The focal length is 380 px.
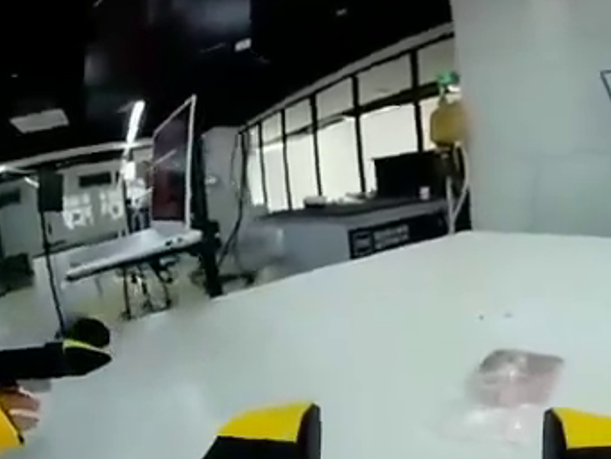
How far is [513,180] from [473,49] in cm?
106.9

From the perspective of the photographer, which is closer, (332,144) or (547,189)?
(547,189)

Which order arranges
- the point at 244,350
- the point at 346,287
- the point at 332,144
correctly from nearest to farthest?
the point at 244,350 → the point at 346,287 → the point at 332,144

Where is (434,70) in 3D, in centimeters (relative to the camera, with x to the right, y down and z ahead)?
(125.2, -167.0, 353.0)

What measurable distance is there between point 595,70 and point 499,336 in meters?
2.545

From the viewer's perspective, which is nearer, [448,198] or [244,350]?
[244,350]

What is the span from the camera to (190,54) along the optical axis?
643 millimetres

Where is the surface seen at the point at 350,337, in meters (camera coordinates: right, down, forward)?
(0.052, 0.136, 0.461)

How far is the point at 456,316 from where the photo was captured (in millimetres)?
467

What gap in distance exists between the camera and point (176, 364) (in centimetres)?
44.7

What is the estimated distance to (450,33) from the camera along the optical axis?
3.257 meters

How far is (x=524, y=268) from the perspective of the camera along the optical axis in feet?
2.072

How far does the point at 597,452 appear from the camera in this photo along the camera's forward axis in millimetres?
58

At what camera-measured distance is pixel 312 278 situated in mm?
805

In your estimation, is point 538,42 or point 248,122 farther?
point 248,122

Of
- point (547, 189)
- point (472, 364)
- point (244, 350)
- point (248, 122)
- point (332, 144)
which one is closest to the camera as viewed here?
point (472, 364)

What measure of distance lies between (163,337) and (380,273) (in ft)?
1.463

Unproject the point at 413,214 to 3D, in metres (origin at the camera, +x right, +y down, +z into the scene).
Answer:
(0.750, -0.108, 2.575)

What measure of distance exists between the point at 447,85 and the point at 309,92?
2334 mm

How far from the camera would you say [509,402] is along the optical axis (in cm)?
25.3

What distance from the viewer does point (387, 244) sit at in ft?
8.151

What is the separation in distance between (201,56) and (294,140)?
16.237ft

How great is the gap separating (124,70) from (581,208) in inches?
53.25
